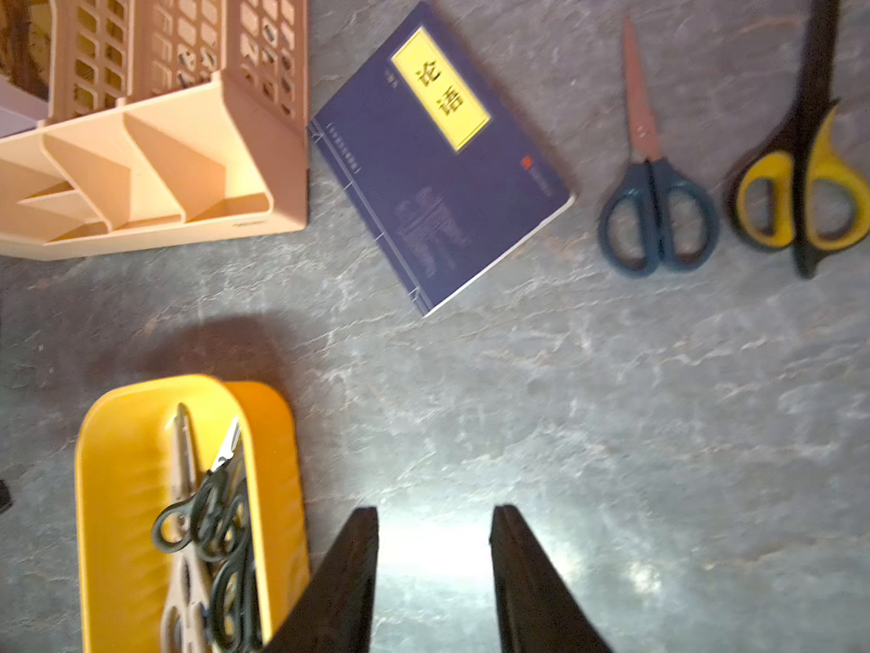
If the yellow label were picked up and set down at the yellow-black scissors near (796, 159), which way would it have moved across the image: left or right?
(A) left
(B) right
B
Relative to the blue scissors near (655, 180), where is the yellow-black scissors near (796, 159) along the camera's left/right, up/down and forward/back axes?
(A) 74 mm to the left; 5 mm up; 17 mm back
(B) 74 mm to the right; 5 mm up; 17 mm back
B
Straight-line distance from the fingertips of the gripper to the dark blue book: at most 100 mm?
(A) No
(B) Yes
A
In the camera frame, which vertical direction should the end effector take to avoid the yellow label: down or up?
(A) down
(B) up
A
